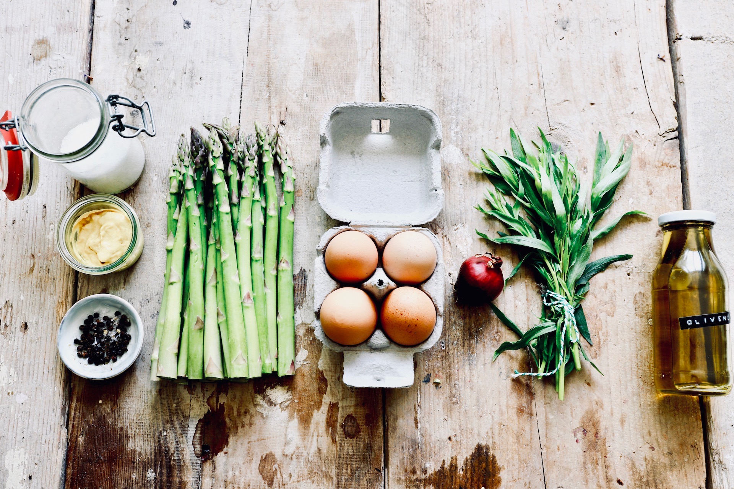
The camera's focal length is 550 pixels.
depth at the cardboard egg carton located at (381, 208): 45.9 cm.
the bunch of green asparagus located at (228, 259) camera depth: 44.1 cm.
real-world larger the glass olive oil bottle located at (689, 308)/the striped twine bow located at (568, 319): The glass olive oil bottle.
viewer distance to the glass olive oil bottle located at (689, 308): 43.2 cm.
the cardboard egg carton located at (381, 208) overall length: 23.4 cm.
